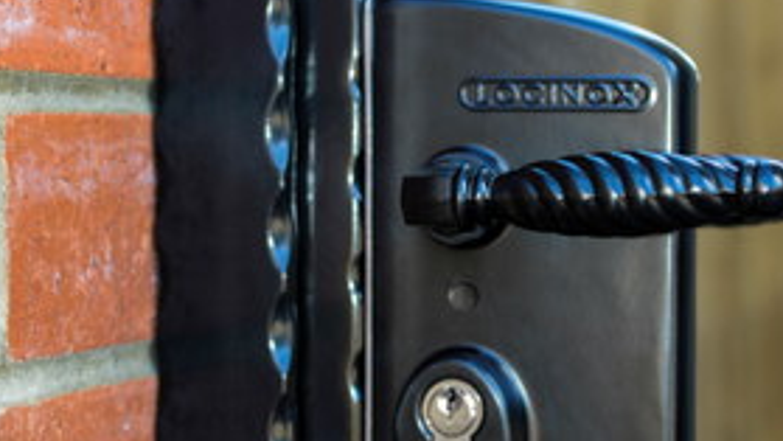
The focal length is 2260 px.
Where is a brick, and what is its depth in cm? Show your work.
Position in the image: (79, 231)
Endpoints: (77, 349), (82, 116)
Span in pixels = √((82 − 77)² + (349 − 116)²) = 233 px
Physical span ≈ 6.5 cm
Distance = focal length × physical span ÷ span in pixels = 2260 × 6.5 ÷ 233 = 63.0 cm
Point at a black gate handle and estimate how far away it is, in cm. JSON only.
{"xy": [604, 195], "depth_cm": 59.4}
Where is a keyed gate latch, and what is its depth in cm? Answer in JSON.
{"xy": [520, 301], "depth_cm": 64.6}
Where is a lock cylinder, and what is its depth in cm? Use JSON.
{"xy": [461, 433], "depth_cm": 64.1}
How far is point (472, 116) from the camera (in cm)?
64.6
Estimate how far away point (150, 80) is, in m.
0.661
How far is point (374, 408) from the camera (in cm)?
65.2
